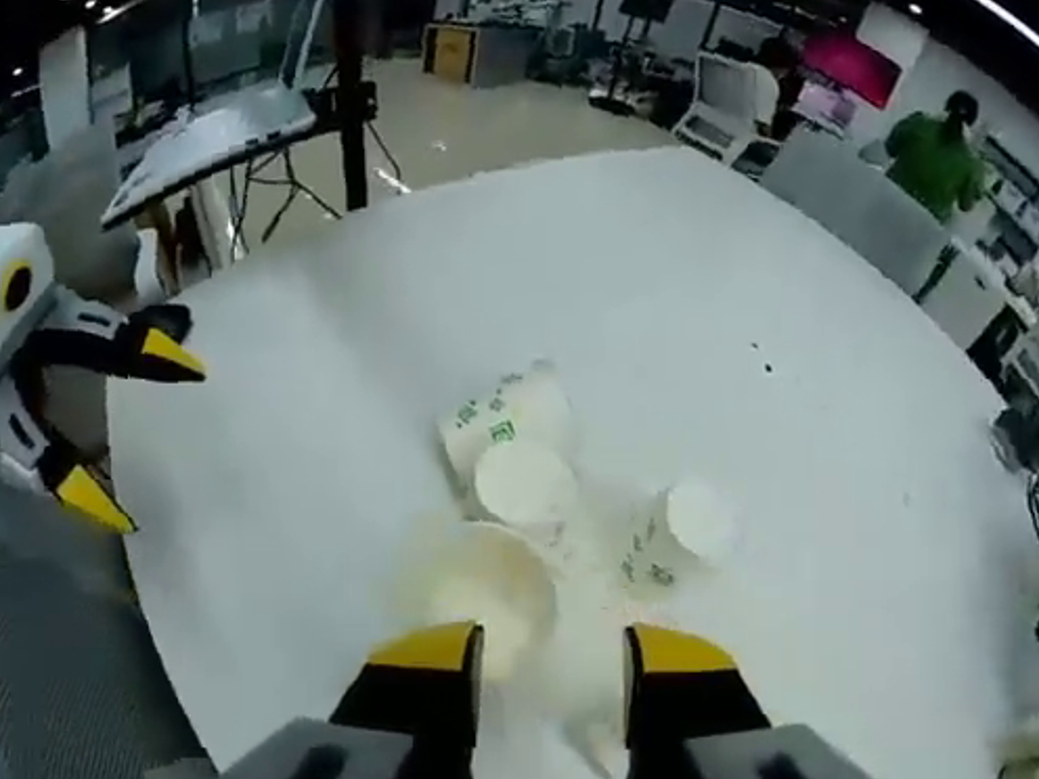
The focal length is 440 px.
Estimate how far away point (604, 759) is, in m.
0.206
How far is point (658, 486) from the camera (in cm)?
32.9
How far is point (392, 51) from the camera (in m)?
4.014
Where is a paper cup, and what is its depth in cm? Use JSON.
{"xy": [526, 405], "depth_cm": 28.0}
